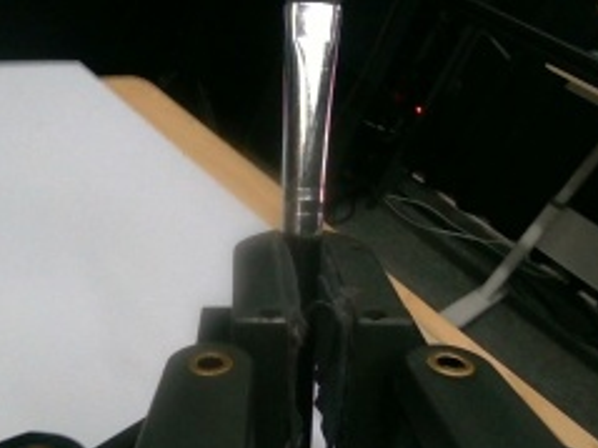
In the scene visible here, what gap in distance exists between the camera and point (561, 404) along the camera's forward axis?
1577 mm

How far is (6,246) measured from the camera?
351mm

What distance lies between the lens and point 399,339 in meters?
0.077

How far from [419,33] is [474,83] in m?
0.488

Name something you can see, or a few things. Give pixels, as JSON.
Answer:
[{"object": "brush", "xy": [311, 116]}]

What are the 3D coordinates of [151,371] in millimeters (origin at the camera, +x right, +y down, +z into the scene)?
(-89, 89, 318)

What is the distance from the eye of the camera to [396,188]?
7.675 feet

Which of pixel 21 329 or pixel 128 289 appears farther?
pixel 128 289

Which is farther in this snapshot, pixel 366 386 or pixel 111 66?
pixel 111 66

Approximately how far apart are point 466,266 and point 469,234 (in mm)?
238

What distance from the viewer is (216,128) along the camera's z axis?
1744mm

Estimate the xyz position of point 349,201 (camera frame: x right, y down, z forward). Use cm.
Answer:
(17.1, -7.7, 195.5)

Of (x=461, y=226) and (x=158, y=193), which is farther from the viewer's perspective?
(x=461, y=226)

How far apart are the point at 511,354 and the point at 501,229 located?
0.706 metres

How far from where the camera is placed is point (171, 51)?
1.581 metres

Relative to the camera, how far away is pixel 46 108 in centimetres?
51.0

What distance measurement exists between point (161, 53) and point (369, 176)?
80.3 cm

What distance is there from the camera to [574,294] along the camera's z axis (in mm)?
2148
